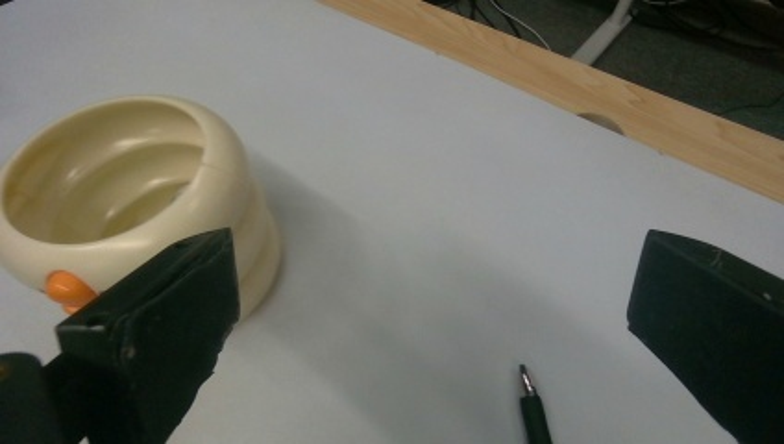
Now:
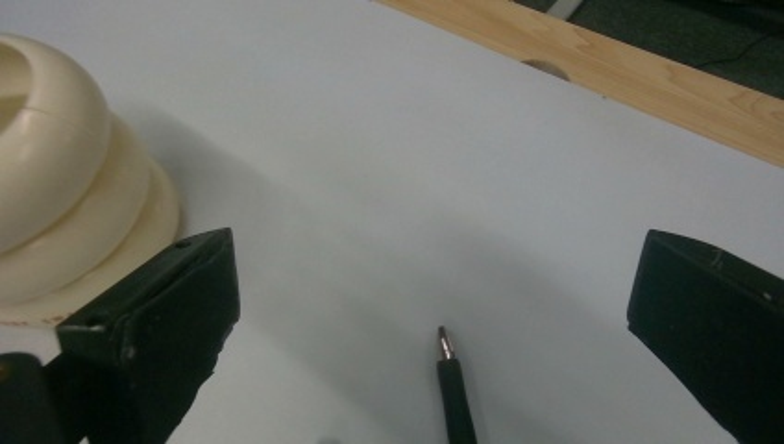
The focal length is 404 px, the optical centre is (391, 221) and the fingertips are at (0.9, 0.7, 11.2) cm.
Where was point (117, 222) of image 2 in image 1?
[244, 260]
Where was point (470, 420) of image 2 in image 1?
out of view
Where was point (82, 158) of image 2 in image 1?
[234, 204]
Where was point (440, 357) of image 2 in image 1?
[523, 392]
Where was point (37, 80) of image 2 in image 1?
[206, 140]
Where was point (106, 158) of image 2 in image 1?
[246, 203]
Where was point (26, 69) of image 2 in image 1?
[198, 129]
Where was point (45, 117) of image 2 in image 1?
[211, 170]
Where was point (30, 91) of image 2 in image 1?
[202, 149]
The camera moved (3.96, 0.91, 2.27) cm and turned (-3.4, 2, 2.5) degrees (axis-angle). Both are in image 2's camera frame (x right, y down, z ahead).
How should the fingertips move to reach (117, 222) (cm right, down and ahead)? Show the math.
In image 1: (244, 260)
Lens distortion: small
Corrected for the turn = (244, 260) rotated by (3.4, -2, -2.5) degrees = (230, 243)
Disparity in x = 230 − 117 = 113 px
Pixels from centre = 230 − 391 = -161 px
Depth = (focal length × move right − pixels from centre × move ahead) ÷ disparity = (404 × 3.96 − (-161) × 2.27) ÷ 113 = (1599.84 − (-365.47)) ÷ 113 = 1965.31 ÷ 113 = 17.4 cm
Right of the camera ≈ -12.0 cm
Down from the camera ≈ 0.1 cm
From the fingertips = (right, down, depth) − fingertips = (-12.0, 0.1, 17.4) − (0.9, 0.7, 11.2) = (-12.9, -0.6, 6.2) cm
Between the fingers? no
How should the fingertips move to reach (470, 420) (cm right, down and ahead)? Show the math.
In image 1: out of view, so can't triangulate
Depth ≈ 17.3 cm
Right of the camera = (x − centre x) × depth ÷ focal length = (470 − 391) × 17.3 ÷ 404 = 3.4 cm
Down from the camera = (y − centre y) × depth ÷ focal length = (420 − 221) × 17.3 ÷ 404 = 8.5 cm
From the fingertips = (right, down, depth) − fingertips = (3.4, 8.5, 17.3) − (0.9, 0.7, 11.2) = (2.5, 7.8, 6.1) cm
Between the fingers? no
